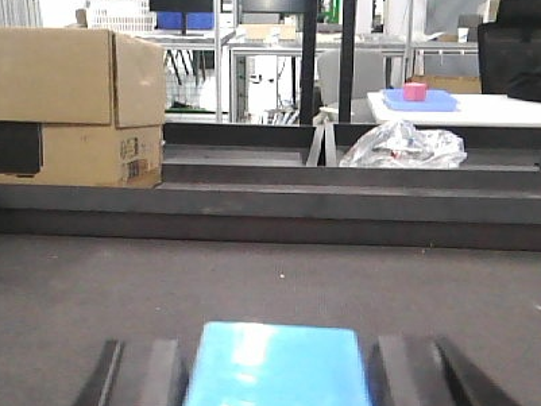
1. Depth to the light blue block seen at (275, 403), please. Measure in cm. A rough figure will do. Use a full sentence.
The camera is separated from the light blue block seen at (275, 403) by 9 cm.
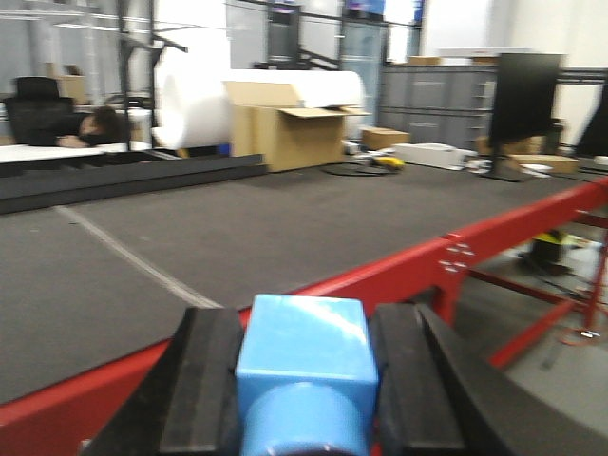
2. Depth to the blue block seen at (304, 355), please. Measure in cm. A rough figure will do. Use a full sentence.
The camera is separated from the blue block seen at (304, 355) by 10 cm.
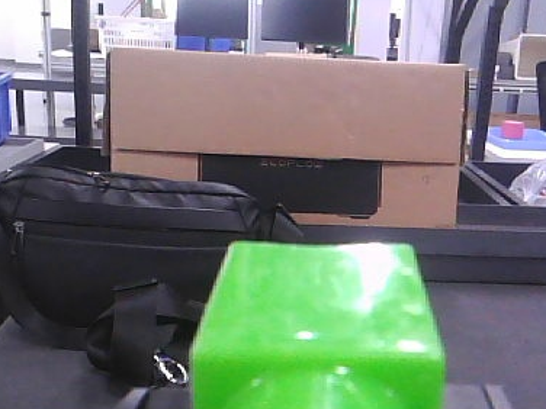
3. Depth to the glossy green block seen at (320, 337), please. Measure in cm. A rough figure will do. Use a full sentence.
The camera is separated from the glossy green block seen at (320, 337) by 9 cm.
